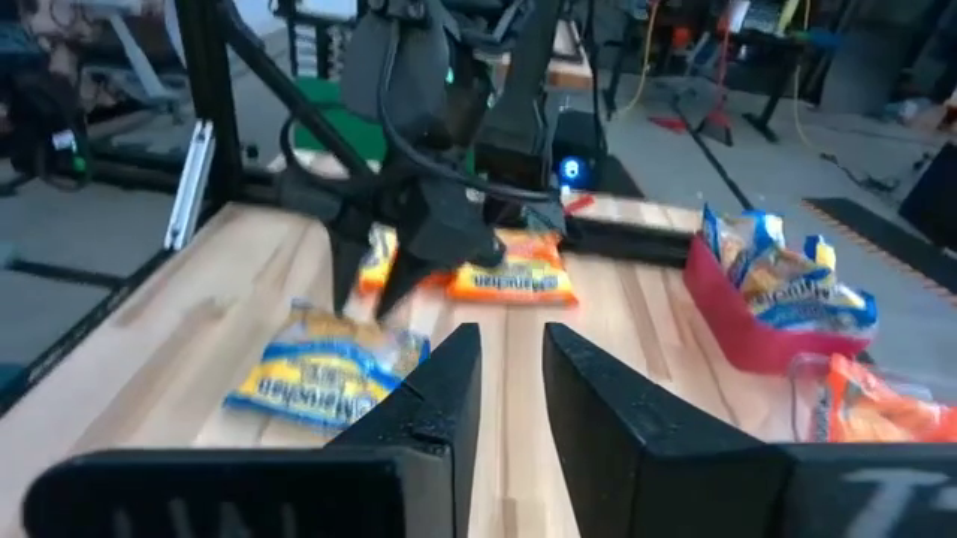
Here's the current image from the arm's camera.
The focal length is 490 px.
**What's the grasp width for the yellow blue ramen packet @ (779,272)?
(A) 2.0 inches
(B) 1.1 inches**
(A) 2.0 inches

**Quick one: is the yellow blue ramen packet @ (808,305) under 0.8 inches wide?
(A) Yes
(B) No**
(B) No

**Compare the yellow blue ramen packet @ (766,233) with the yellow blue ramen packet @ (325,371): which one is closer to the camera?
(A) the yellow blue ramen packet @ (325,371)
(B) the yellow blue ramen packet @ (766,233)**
(A) the yellow blue ramen packet @ (325,371)

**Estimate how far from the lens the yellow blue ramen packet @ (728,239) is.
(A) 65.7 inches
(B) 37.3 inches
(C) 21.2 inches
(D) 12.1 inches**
(C) 21.2 inches

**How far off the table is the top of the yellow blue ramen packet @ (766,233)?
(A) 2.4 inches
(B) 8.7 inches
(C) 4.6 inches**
(C) 4.6 inches

